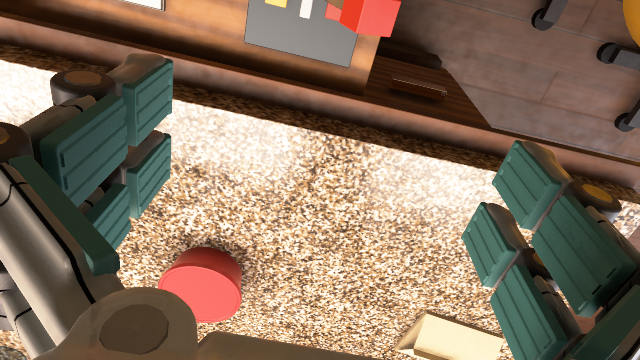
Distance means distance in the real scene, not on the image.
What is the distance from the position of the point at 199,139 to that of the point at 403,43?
1061 millimetres

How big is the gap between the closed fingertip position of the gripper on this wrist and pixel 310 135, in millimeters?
437

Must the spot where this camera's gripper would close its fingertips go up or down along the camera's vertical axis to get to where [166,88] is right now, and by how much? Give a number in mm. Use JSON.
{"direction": "up", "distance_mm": 22}

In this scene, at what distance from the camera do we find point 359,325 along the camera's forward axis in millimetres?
807

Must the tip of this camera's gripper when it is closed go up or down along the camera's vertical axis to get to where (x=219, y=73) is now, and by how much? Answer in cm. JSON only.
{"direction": "up", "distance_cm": 15.1}

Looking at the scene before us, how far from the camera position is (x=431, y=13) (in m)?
1.375

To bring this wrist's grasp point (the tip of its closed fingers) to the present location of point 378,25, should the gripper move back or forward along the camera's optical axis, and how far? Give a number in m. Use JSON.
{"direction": "forward", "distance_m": 0.285}

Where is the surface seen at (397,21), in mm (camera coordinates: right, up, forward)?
(273, 557, 1393)

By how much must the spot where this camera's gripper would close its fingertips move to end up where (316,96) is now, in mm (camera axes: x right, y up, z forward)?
(-11, 120, 458)

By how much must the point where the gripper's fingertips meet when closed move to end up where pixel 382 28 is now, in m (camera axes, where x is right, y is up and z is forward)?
(0.064, 0.159, 0.289)

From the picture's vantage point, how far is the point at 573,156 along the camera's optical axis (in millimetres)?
643

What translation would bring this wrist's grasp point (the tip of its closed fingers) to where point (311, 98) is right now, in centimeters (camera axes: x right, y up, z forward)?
(-1.8, 11.7, 46.0)

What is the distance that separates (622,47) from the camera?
1409mm

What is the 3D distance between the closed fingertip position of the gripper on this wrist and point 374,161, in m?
0.459

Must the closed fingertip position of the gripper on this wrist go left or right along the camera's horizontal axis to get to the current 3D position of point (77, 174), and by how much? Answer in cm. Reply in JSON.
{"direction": "left", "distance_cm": 5.9}

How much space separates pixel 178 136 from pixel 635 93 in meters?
1.689

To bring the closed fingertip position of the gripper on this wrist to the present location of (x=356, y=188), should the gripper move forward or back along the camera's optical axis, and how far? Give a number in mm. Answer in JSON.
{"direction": "forward", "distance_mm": 480}

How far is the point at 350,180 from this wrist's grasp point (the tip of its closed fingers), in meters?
0.474

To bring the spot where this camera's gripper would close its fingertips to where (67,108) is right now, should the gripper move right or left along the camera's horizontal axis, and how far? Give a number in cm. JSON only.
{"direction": "left", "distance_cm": 6.3}

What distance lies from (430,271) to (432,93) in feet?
1.568
